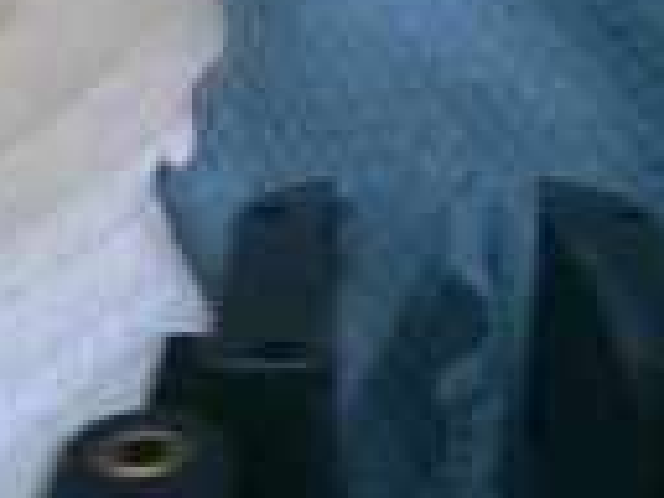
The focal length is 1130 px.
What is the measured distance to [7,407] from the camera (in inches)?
4.81

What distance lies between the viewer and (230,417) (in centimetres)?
7.5

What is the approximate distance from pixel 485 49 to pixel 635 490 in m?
0.057

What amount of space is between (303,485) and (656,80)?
0.195 ft

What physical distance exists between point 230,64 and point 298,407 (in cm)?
6.3

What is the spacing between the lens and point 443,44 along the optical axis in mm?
119

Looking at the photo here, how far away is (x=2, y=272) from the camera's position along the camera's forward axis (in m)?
0.128

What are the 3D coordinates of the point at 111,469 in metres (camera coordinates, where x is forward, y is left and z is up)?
(0.069, 0.013, -0.013)

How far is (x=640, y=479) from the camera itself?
0.075 m

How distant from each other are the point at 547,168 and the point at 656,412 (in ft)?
0.132

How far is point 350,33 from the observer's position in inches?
4.73

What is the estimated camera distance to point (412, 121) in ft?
0.371

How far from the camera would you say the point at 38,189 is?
0.435 feet

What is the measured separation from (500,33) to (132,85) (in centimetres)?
4.6

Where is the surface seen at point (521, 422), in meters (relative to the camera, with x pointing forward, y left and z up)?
(0.097, -0.016, -0.015)

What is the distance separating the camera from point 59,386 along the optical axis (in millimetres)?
123

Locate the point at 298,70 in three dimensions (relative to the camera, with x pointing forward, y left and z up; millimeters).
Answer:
(120, 4, 19)

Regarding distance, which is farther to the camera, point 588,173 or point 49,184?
point 49,184

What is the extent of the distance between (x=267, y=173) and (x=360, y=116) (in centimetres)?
1.1
